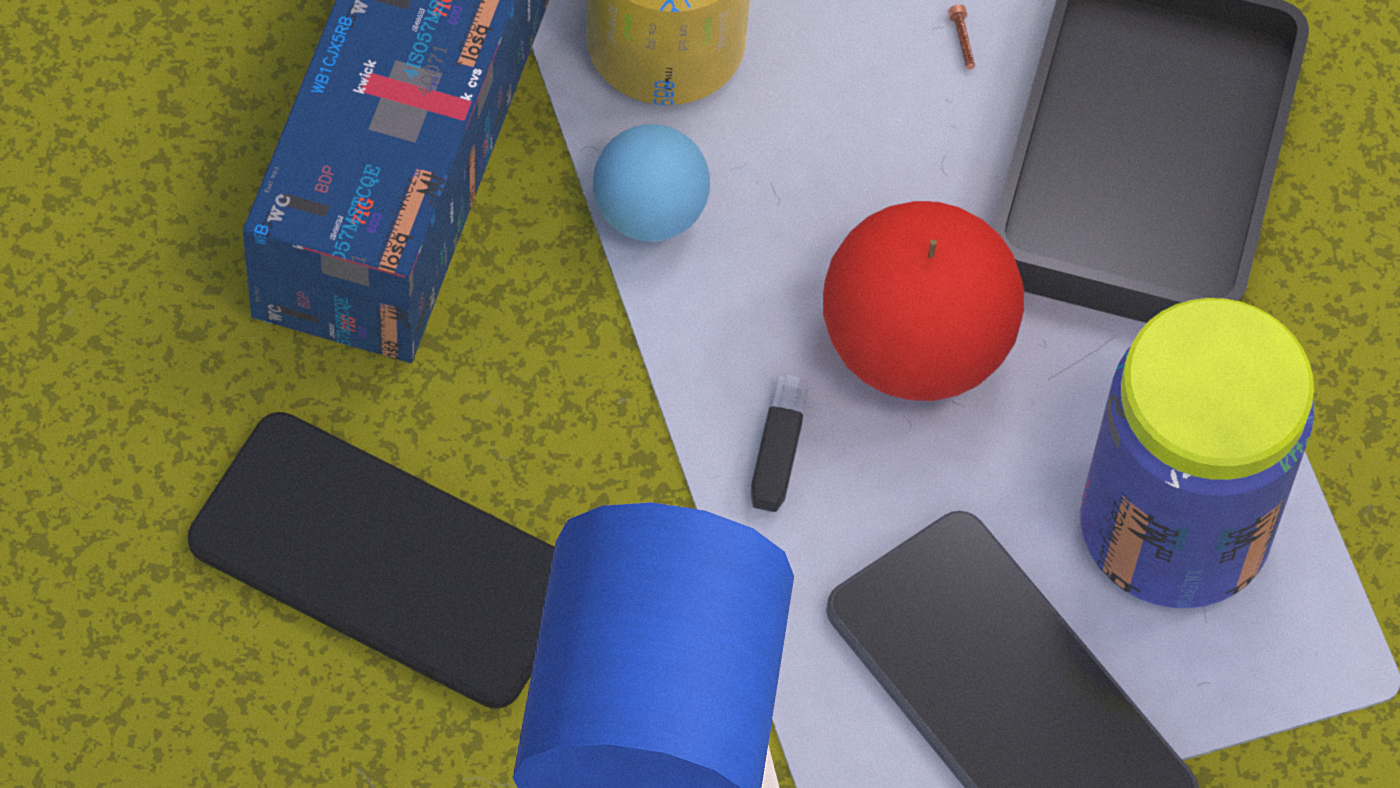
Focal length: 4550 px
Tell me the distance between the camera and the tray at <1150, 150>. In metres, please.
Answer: 1.83 metres
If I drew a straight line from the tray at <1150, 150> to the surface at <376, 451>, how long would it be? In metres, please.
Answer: 0.34 metres
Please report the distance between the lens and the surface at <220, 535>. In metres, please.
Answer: 1.73 metres
